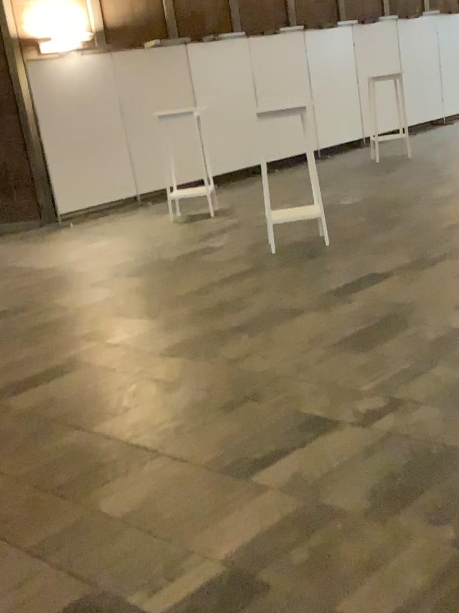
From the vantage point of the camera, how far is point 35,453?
3940 mm

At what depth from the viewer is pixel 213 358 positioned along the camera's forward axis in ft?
15.7

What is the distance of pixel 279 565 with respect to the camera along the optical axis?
2.78 m

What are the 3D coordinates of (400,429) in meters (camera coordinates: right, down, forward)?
(0.70, 0.50, 3.62)

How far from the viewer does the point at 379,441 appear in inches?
139

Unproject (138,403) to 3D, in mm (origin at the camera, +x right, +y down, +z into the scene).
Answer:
(-437, 472, 4325)

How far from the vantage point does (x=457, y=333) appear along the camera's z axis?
4549mm

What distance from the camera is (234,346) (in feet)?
16.1

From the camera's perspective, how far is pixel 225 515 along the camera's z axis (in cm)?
315

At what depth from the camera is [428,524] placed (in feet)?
9.43

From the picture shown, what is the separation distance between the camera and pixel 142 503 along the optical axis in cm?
333

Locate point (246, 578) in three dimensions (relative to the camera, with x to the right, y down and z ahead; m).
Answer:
(0.05, 0.84, 2.75)
